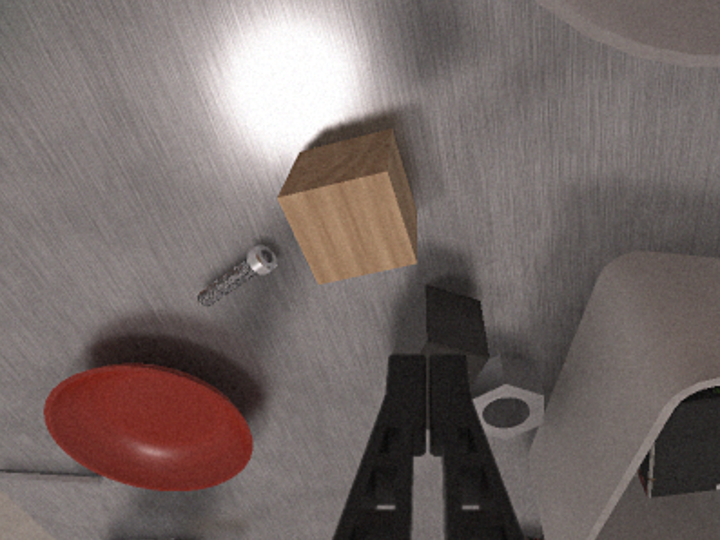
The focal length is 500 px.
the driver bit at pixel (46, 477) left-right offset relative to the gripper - Left: 9.2 inches
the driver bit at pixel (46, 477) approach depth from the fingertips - 4.2 inches
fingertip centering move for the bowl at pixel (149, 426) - Left: 6.2 inches, down: 6.2 inches
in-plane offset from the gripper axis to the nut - Right: 1.8 inches, down: 5.5 inches
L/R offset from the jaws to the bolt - Left: 2.9 inches
